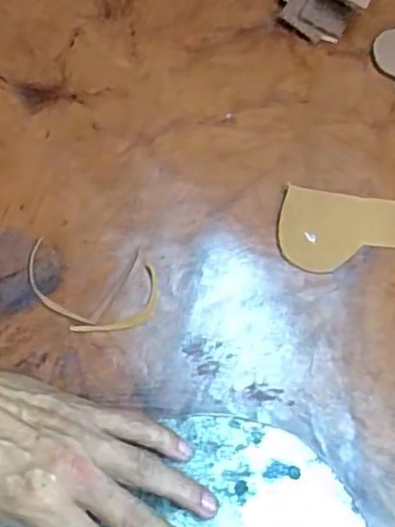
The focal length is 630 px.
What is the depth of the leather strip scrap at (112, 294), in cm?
38.7
